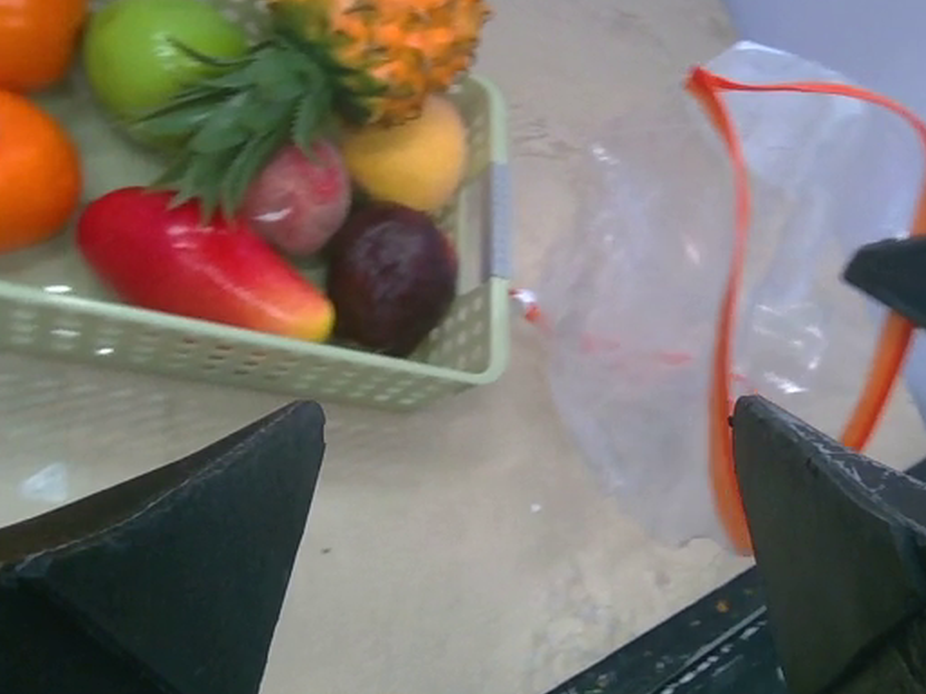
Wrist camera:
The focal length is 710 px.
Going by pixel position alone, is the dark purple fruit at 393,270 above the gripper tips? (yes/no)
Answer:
Yes.
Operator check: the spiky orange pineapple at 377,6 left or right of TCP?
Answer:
Pretty sure it's left.
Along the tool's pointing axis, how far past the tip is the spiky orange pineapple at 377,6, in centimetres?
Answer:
Approximately 23.0 centimetres.
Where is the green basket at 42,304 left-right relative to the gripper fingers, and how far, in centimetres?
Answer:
18.6 centimetres to the left, approximately.
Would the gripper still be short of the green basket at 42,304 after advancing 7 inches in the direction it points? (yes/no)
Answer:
no
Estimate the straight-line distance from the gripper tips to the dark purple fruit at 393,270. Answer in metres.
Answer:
About 0.238 metres straight-line.
